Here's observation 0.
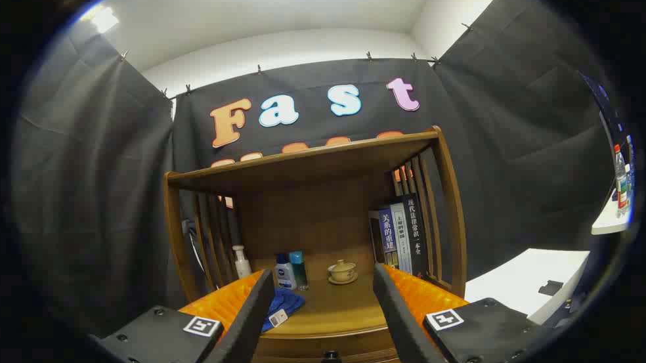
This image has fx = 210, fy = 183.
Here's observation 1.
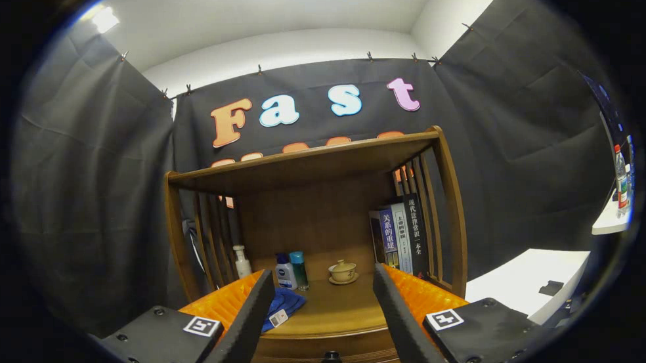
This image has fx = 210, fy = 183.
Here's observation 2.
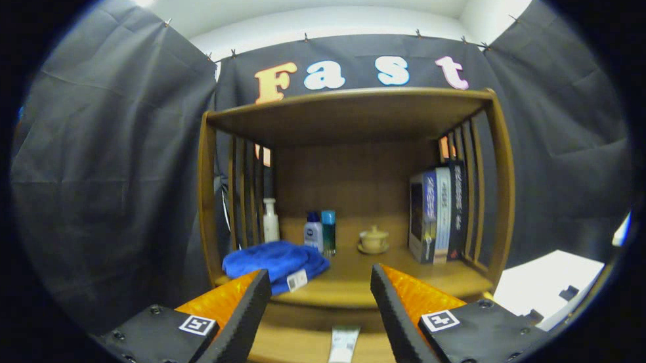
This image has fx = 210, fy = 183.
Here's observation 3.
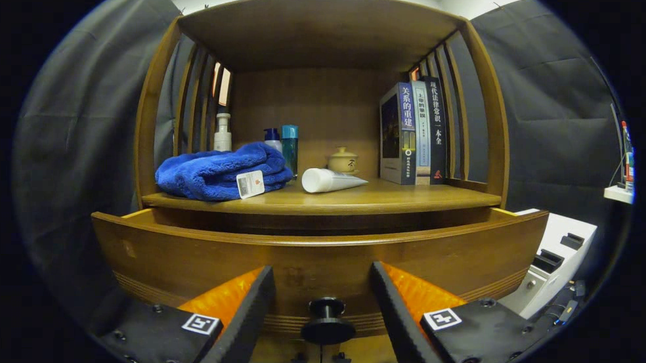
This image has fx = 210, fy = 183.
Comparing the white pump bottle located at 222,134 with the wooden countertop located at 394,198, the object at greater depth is the white pump bottle.
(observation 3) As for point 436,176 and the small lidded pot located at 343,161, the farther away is the small lidded pot located at 343,161.
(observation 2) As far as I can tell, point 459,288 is 29.4 centimetres from the camera.
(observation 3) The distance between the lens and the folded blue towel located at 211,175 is 24.9 centimetres.
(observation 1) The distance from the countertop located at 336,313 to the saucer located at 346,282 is 17.9 centimetres.
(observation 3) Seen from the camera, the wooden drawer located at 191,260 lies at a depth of 14.8 centimetres.
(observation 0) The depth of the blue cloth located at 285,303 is 40.9 centimetres.
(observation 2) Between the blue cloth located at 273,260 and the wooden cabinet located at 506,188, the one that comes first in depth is the wooden cabinet.
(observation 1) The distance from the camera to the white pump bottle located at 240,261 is 58.9 centimetres.
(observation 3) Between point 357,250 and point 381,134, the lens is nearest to point 357,250.
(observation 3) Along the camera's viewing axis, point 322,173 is 31.9 centimetres out.
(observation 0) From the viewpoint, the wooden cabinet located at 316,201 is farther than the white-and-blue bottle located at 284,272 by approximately 13.3 centimetres.
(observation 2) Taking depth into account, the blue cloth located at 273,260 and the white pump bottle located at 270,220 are 23.4 centimetres apart.
